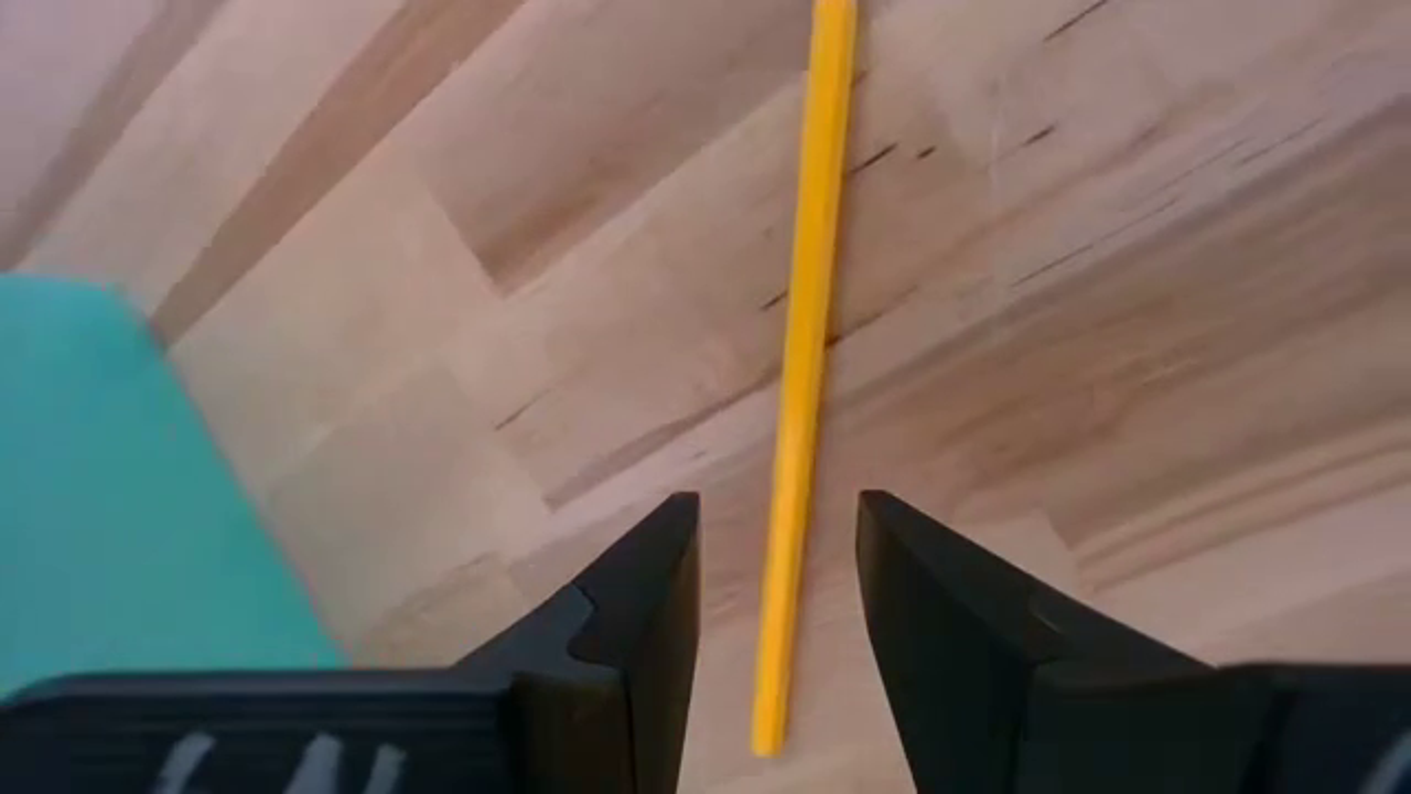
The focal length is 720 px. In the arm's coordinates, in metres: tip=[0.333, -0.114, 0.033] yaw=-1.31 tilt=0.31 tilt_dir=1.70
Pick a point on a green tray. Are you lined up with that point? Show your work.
Green tray: pixel (111, 486)
Spot straight below the gripper: (834, 424)
Offset right in the picture ≈ -0.172 m
Offset up in the picture ≈ -0.023 m
Picture right, in the arm's axes = (cos(yaw), sin(yaw)) = (cos(-1.31), sin(-1.31)) = (0.258, -0.966)
Picture up, in the arm's axes = (-sin(yaw), cos(yaw)) = (0.966, 0.258)
Move = offset right · picture right + offset up · picture up = -0.172 · (0.258, -0.966) + (-0.023) · (0.966, 0.258) = (-0.067, 0.160) m
Target = tip + move = (0.333, -0.114) + (-0.067, 0.160) = (0.266, 0.046) m
Distance to move = √((-0.067)² + 0.160²) = 0.173 m
Lined up (within 0.02 m)? 0.173 ≥ 0.02, so no
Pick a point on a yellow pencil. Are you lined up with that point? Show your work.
Yellow pencil: pixel (799, 356)
Spot straight below the gripper: (834, 424)
Offset right in the picture ≈ -0.007 m
Offset up in the picture ≈ 0.015 m
Picture right, in the arm's axes = (cos(yaw), sin(yaw)) = (cos(-1.31), sin(-1.31)) = (0.258, -0.966)
Picture up, in the arm's axes = (-sin(yaw), cos(yaw)) = (0.966, 0.258)
Move = offset right · picture right + offset up · picture up = -0.007 · (0.258, -0.966) + 0.015 · (0.966, 0.258) = (0.013, 0.011) m
Target = tip + move = (0.333, -0.114) + (0.013, 0.011) = (0.346, -0.103) m
Distance to move = √(0.013² + 0.011²) = 0.017 m
Lined up (within 0.02 m)? 0.017 < 0.02, so yes
